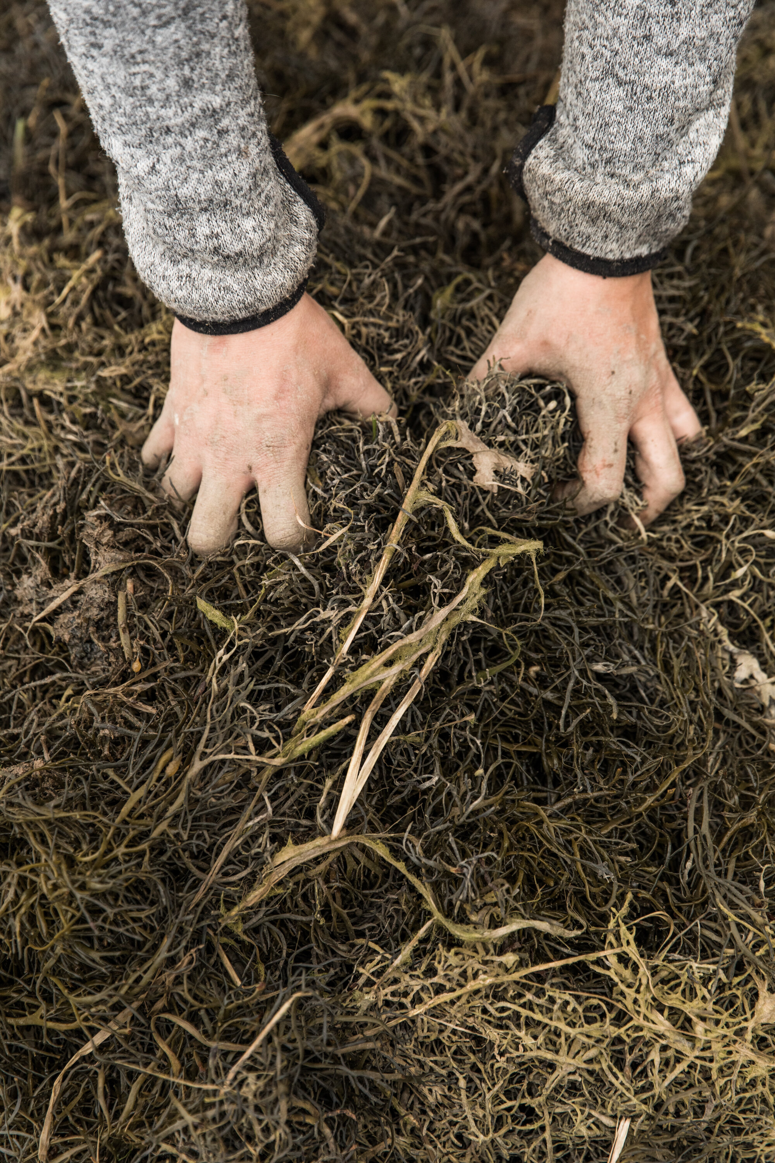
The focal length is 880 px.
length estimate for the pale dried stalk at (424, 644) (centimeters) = 19.0
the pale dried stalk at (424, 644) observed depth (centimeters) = 49.4
